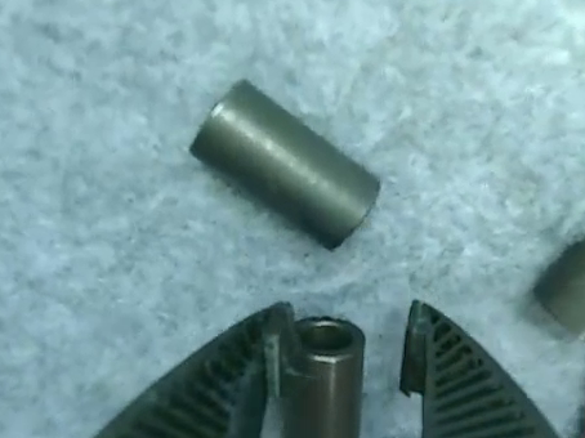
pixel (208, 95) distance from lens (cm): 11.9
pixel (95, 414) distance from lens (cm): 15.0
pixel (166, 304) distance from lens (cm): 13.7
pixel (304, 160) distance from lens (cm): 10.7
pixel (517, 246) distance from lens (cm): 12.2
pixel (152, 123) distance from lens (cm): 12.2
